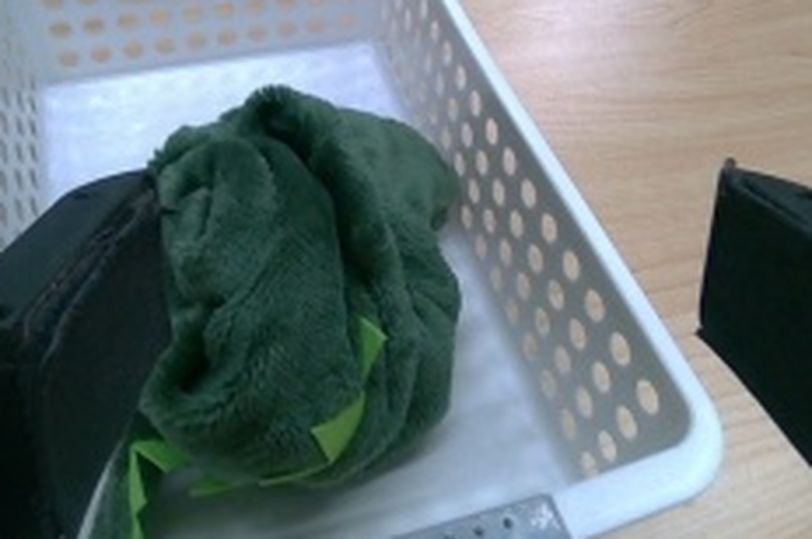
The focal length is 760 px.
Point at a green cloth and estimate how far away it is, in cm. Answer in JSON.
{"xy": [299, 390], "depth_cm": 17.3}
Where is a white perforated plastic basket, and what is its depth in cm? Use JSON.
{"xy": [575, 442], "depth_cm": 22.9}
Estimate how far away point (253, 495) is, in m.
0.23
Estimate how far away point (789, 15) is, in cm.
41.6
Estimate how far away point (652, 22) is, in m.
0.40
